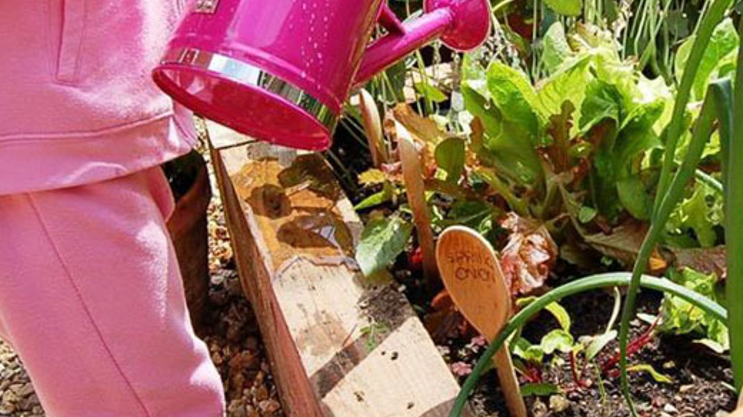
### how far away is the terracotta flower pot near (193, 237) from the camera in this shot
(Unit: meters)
1.53

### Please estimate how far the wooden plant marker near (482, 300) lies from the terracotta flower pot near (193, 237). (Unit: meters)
0.52

